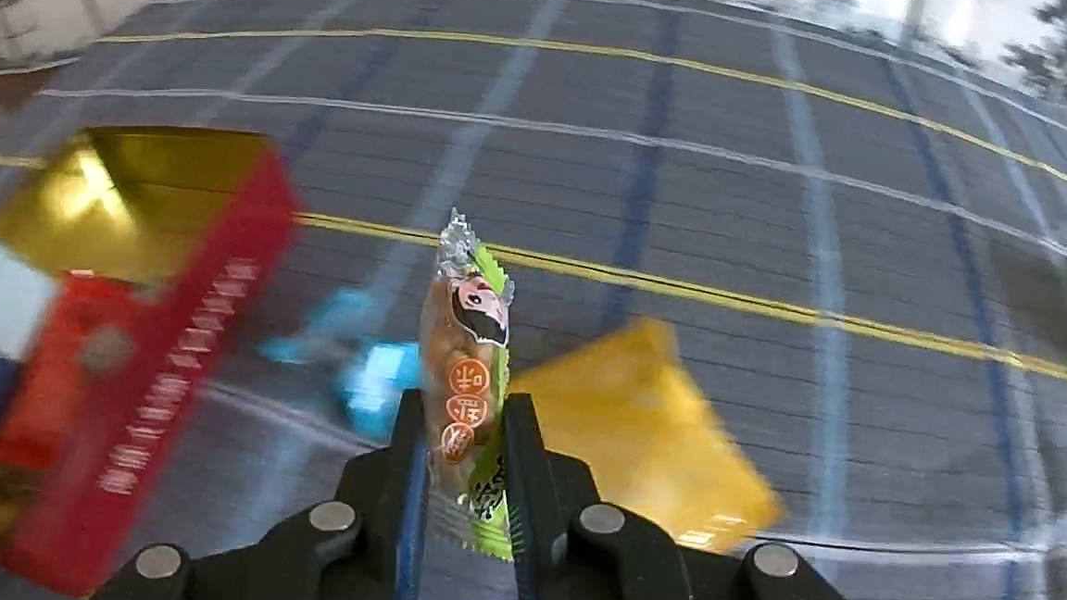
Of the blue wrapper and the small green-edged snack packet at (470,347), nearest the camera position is the small green-edged snack packet.
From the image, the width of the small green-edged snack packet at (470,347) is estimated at 1.8 centimetres.
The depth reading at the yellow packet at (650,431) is 18.1 centimetres.
